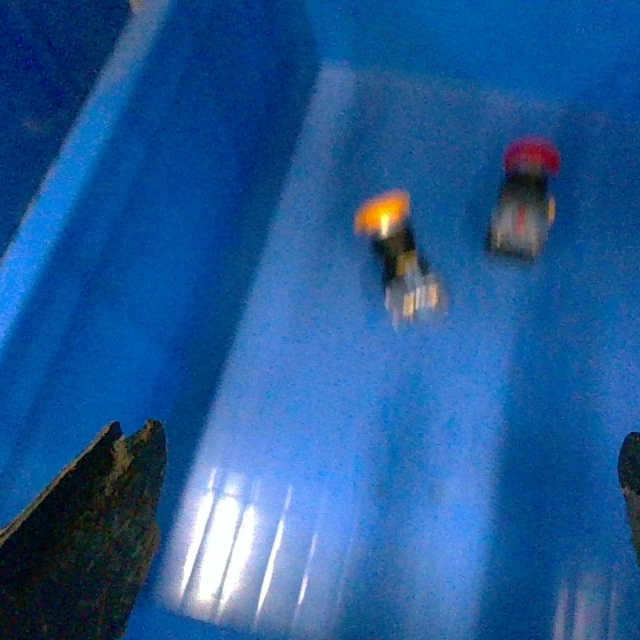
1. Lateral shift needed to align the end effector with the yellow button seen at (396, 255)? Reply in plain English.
Seen from the wrist camera, the yellow button seen at (396, 255) is offset from the fingertips by 2.2 cm right.
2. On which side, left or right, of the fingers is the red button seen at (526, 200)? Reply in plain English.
The side of the gripper that the red button seen at (526, 200) is on is the right.
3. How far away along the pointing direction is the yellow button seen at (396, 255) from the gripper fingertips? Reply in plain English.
Looking down the gripper's axis, the fingertips are behind the yellow button seen at (396, 255) by 24.7 cm.
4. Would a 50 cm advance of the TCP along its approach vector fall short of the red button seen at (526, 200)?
no
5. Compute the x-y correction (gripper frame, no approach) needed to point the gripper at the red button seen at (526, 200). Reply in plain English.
The alignment correction needed for the red button seen at (526, 200) in the gripper frame is 11.0 cm right and 3.6 cm down.
